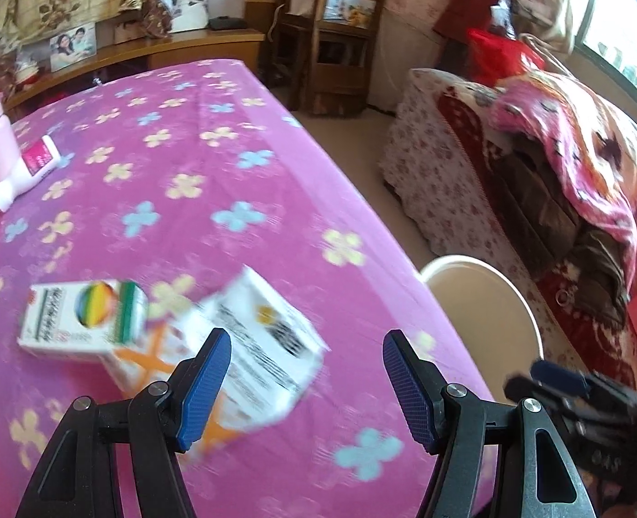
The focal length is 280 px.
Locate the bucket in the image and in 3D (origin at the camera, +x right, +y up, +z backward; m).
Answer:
(461, 261), at (0.216, -0.002, -0.386)

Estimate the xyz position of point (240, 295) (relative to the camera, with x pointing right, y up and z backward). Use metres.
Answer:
(-0.049, -0.023, -0.170)

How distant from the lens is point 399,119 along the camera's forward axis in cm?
84.3

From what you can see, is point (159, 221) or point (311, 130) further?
point (311, 130)

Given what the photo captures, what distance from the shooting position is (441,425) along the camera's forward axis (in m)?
0.065

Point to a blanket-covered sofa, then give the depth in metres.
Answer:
(451,162), 0.696 metres

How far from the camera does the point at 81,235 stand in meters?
0.193

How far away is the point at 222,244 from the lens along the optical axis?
0.720 ft

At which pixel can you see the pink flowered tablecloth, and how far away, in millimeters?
(265, 174), 281 millimeters

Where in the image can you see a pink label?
(38, 153)

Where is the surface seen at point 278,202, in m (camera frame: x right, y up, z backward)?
(-0.038, 0.053, -0.259)

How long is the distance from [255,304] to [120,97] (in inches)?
20.01

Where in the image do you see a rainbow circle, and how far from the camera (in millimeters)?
(100, 303), 139 millimeters

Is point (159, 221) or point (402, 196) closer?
point (159, 221)

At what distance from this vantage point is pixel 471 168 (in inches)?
24.79

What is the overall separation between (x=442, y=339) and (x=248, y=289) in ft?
0.518

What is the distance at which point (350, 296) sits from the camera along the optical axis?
215 millimetres

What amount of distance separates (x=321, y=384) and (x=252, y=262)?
0.347 feet

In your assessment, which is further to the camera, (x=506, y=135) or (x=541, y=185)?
(x=506, y=135)

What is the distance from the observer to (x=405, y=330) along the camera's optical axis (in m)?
0.207

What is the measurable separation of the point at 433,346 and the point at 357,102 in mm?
1444

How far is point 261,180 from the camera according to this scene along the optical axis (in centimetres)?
27.4
